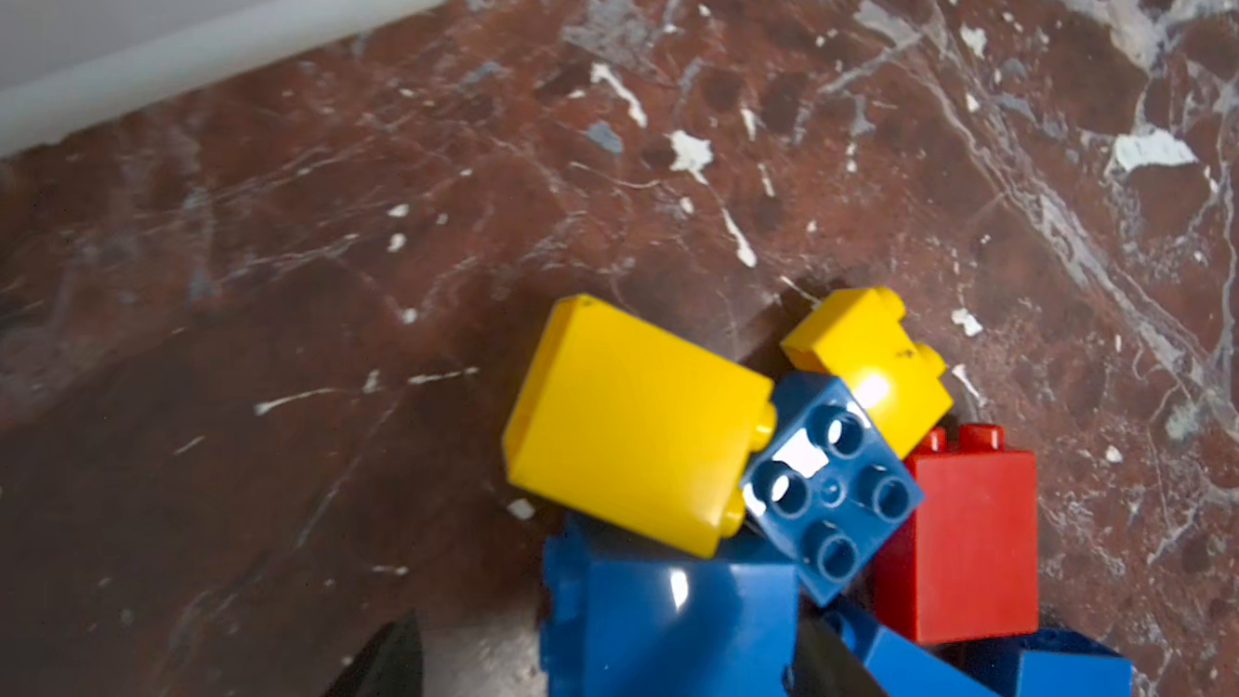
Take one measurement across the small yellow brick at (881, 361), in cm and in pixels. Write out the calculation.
Physical span ≈ 3.5 cm
Opposite edges: (818, 306), (942, 415)
Span in the image = √((942 − 818)² + (415 − 306)²) = 165 px
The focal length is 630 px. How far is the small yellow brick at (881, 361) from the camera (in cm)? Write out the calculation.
Depth = focal length × physical span / span in the image = 630 × 3.5 / 165 = 13.4 cm
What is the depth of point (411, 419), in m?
0.130
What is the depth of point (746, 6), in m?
0.148
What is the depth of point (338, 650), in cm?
12.6
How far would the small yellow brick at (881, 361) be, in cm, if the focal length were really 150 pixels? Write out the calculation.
Depth = focal length × physical span / span in the image = 150 × 3.5 / 165 = 3.2 cm
